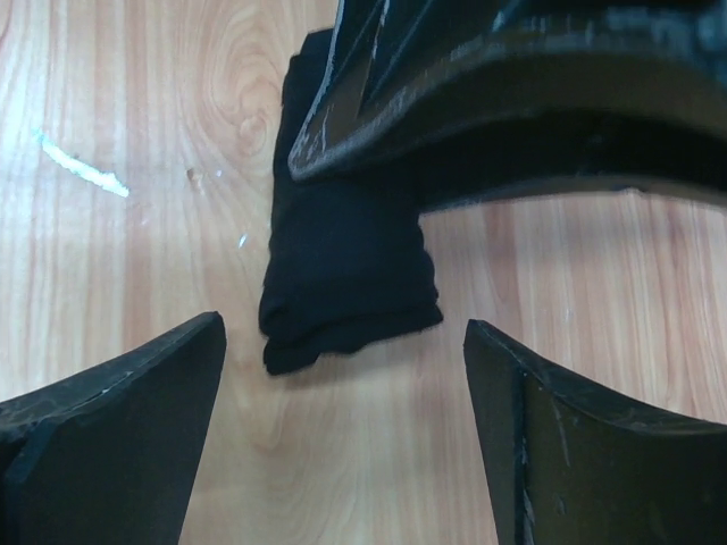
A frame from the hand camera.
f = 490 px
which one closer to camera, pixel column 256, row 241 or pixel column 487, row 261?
pixel column 256, row 241
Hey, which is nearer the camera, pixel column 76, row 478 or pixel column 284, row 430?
pixel column 76, row 478
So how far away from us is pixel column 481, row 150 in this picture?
about 133 mm
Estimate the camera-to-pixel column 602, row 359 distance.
about 217 mm
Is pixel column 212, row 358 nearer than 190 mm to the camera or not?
yep
